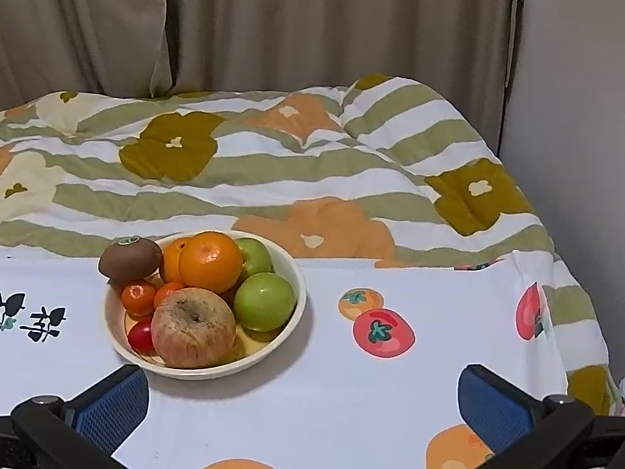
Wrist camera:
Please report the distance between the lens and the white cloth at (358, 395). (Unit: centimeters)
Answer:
41.0 cm
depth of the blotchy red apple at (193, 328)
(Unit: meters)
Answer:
0.385 m
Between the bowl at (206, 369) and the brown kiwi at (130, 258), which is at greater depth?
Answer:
The brown kiwi
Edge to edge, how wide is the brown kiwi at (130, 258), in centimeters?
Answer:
4.5 cm
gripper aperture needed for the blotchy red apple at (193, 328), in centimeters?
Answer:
7.2 cm
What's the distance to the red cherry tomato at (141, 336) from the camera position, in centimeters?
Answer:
42.8 cm
